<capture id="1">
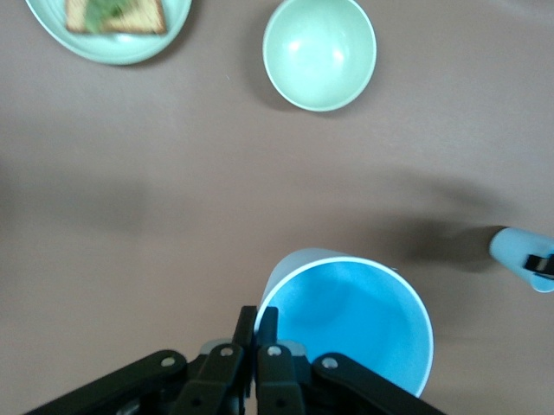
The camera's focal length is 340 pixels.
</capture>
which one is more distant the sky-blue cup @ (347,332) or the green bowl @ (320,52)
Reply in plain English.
My answer is the green bowl.
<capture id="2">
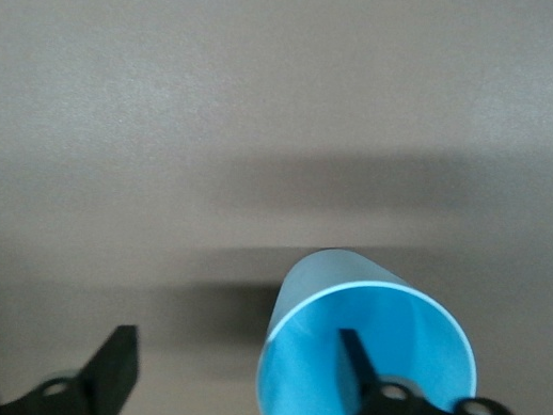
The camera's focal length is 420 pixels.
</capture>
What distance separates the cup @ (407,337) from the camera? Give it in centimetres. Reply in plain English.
20.0 centimeters from the camera.
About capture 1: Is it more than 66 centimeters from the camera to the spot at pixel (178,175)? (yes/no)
no
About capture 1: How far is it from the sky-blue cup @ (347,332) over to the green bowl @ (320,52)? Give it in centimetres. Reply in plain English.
Just about 36.5 centimeters.
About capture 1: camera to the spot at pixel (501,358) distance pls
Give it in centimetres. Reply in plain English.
58.9 centimeters or so.
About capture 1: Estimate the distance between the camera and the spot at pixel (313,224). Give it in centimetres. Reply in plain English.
The camera is 50.3 centimeters from the spot at pixel (313,224).
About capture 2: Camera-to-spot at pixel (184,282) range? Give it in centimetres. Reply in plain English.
The camera is 22.5 centimeters from the spot at pixel (184,282).
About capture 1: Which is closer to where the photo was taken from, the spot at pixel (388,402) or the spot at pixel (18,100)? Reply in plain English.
The spot at pixel (388,402) is closer to the camera.
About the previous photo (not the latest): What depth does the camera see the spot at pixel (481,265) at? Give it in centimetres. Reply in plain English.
Around 54.0 centimeters.
